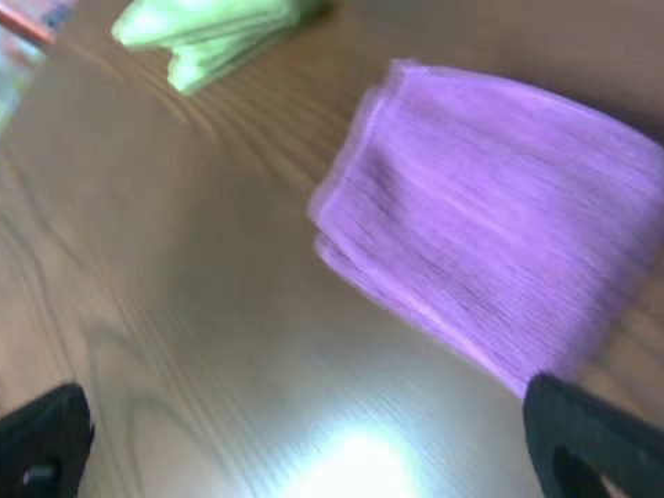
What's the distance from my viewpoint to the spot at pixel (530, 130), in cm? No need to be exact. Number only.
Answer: 20
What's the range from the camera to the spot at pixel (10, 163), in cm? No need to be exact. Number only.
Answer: 63
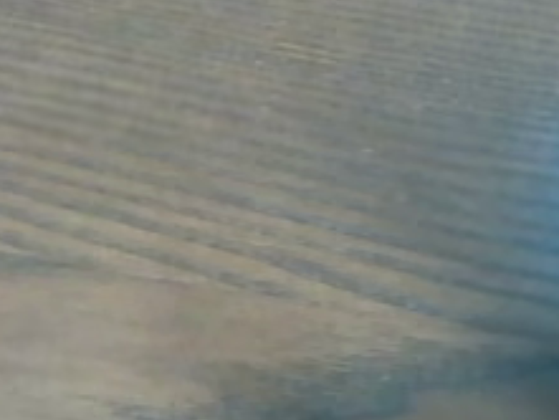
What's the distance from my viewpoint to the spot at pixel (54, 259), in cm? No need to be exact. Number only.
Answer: 23
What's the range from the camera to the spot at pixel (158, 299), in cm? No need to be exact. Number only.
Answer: 22
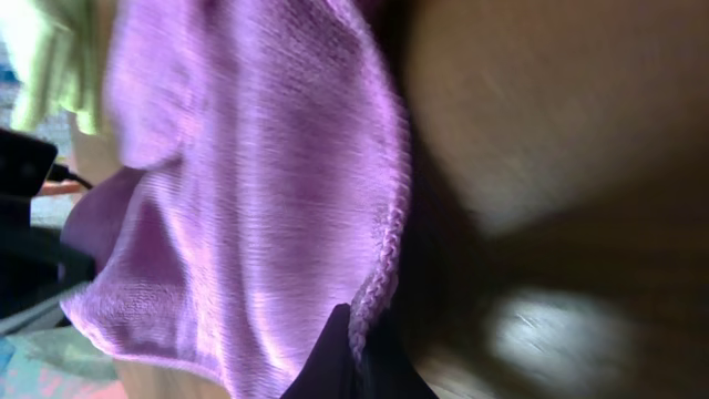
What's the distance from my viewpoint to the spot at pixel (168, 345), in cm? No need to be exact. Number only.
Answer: 18
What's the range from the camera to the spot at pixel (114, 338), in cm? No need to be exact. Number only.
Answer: 18
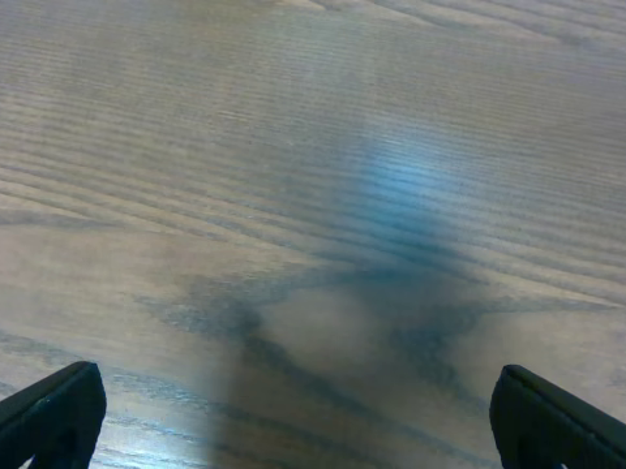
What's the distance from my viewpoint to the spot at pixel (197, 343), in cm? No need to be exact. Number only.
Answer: 19
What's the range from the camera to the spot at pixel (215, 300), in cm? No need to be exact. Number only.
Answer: 20
